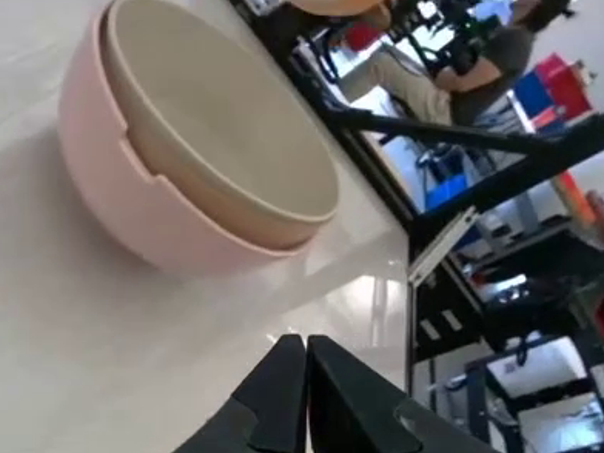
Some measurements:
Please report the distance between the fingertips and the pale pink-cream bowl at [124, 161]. 6.2 in
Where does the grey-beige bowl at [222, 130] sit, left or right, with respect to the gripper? Left
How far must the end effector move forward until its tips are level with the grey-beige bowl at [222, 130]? 11.1 in
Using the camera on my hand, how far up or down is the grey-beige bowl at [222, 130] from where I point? Up: 1.1 in
